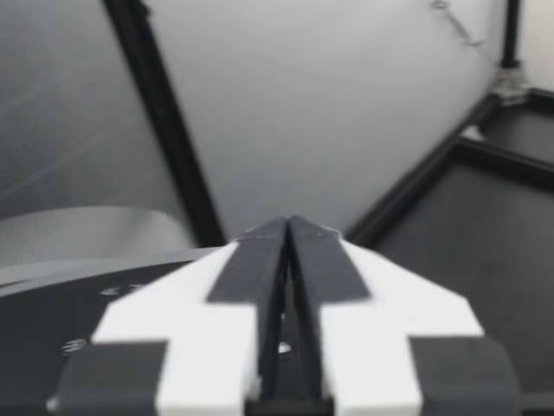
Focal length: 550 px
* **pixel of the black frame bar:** column 160, row 121
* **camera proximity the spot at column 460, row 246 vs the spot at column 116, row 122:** the spot at column 116, row 122
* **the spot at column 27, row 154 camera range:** 35.0 cm
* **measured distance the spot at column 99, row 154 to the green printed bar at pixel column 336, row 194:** not found
